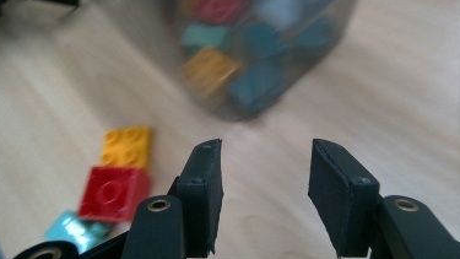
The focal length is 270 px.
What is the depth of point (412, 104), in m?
0.17
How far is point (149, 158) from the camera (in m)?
0.18
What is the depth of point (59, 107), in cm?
21.8
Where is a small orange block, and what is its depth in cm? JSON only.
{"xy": [126, 141], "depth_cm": 18.1}
